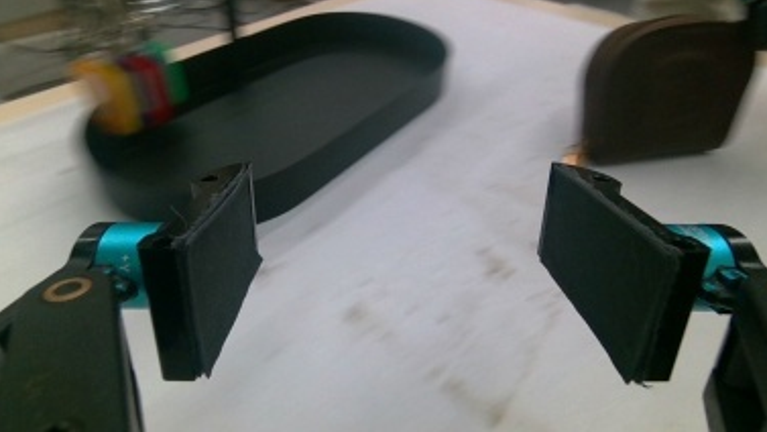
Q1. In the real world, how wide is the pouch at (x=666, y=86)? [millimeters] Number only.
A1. 100

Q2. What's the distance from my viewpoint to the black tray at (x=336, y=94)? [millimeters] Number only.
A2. 356

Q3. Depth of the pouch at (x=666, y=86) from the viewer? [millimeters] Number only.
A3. 268

